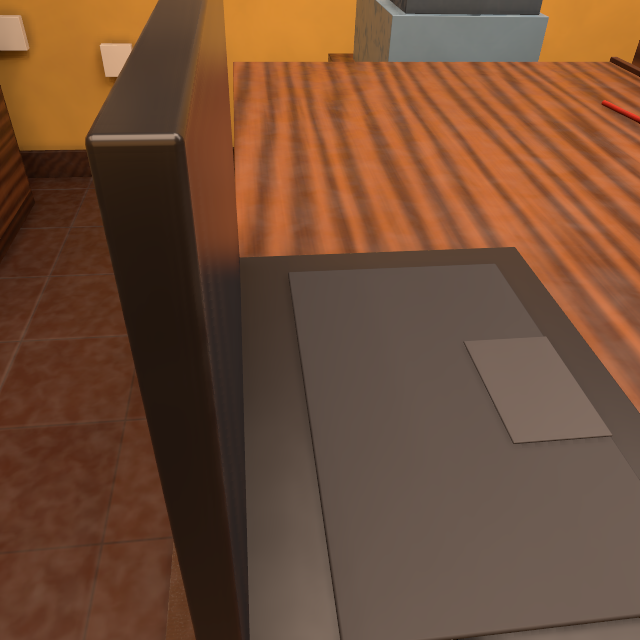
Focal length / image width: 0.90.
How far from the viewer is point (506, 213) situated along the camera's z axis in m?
0.784

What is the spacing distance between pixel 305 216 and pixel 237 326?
38.7 cm

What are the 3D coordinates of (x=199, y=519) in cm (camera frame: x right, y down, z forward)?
(-3.7, 6.1, 17.7)

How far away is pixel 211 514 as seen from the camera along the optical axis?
17.7 cm

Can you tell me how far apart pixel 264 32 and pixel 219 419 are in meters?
2.548

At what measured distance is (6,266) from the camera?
80.65 inches

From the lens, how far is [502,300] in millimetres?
584

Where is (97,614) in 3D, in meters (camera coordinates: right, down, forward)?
(-0.426, 0.564, 1.111)

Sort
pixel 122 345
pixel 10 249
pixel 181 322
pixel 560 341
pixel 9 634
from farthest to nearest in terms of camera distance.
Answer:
pixel 10 249 > pixel 122 345 > pixel 9 634 > pixel 560 341 > pixel 181 322

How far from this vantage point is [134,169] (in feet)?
0.355

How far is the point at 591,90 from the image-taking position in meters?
1.254

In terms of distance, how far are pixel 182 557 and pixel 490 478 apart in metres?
0.279

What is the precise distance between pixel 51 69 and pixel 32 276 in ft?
3.158

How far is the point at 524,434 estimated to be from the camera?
0.442 metres

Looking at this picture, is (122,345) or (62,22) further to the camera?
(62,22)

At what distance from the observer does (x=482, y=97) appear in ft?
3.908

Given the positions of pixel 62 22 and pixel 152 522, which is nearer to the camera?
pixel 152 522

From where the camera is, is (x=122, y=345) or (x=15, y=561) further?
(x=122, y=345)

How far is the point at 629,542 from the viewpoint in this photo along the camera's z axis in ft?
1.228

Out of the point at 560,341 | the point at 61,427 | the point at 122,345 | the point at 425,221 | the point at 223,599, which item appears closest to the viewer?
the point at 223,599

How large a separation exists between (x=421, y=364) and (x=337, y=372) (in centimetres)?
7.4

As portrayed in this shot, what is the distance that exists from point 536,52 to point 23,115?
6.757 ft

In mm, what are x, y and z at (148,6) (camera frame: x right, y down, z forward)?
(-676, -1236, 2287)
